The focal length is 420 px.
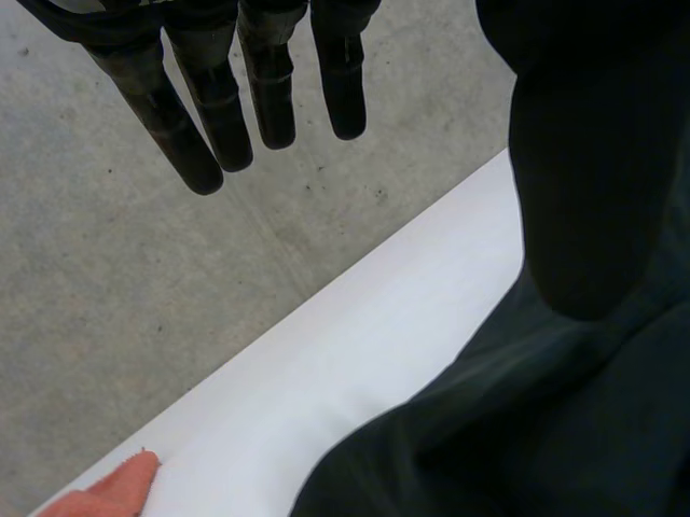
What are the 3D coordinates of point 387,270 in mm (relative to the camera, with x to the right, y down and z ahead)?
(60, 13, 608)

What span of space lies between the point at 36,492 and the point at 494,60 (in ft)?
3.509

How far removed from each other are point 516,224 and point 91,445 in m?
0.631

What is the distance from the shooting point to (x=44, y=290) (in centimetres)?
55.0

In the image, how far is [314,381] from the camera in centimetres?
43.3

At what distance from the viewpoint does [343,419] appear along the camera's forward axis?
1.145 ft

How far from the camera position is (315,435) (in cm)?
34.7

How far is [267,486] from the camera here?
1.058ft

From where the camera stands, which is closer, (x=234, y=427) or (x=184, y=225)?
(x=234, y=427)

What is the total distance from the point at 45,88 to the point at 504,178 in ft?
2.213

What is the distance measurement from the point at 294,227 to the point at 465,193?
0.307m

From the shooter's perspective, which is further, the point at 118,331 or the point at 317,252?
the point at 317,252

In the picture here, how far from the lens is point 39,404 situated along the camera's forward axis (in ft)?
1.802

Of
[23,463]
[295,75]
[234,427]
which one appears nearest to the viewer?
[234,427]

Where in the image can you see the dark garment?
(518, 432)

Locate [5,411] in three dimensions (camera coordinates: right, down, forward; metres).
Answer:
(-0.433, 0.191, 0.535)

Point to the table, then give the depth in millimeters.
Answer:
[356,367], 410 millimeters

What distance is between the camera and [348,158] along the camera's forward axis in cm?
73.6

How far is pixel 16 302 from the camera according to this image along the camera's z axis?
538 millimetres
